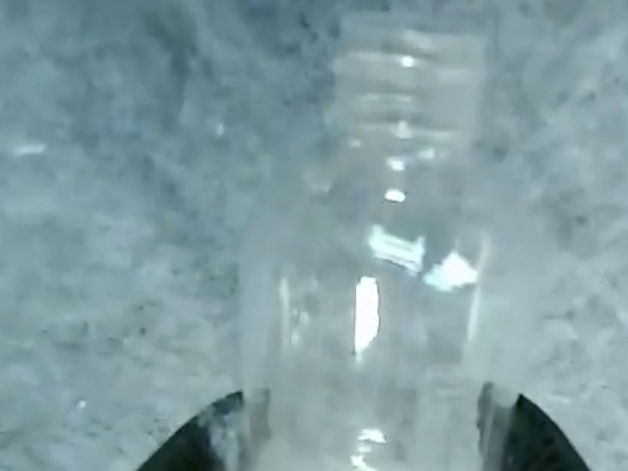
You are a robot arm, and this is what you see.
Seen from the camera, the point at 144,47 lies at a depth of 12.8cm.
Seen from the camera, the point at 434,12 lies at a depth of 11.8cm.
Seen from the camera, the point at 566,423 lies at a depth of 14.2cm.
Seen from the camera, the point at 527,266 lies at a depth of 12.7cm.
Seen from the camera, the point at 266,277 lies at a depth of 13.2cm.
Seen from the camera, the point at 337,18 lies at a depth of 12.1cm.
